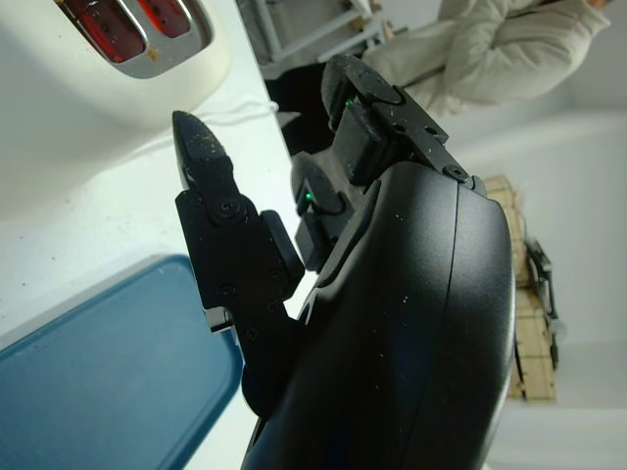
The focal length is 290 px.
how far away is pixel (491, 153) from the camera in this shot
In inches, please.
117.3 in.
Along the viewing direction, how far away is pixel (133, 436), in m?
0.226 m.
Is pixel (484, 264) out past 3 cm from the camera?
Yes.
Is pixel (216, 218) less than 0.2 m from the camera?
Yes.
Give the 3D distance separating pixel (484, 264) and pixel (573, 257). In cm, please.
378.5 cm.
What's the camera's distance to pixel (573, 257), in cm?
281.4 cm.
